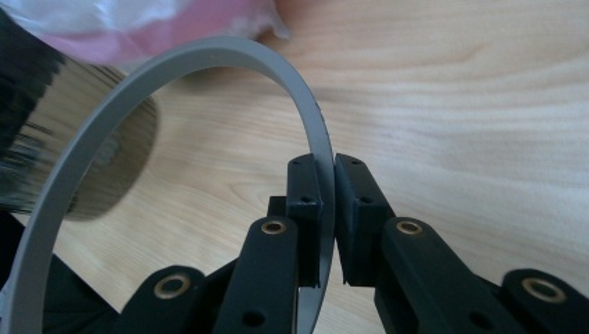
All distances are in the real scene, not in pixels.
**Measure the straight-line distance from pixel (306, 201) to pixel (350, 100).**
15.4 cm

**Measure the straight-line distance from pixel (96, 169) to pixel (453, 66).**
30.7 cm

**Measure the straight-line distance from pixel (164, 29) to pixel (454, 27).**
18.7 cm

**Distance from camera to pixel (96, 169) minus distance to pixel (454, 27): what is it?**
8.1 cm

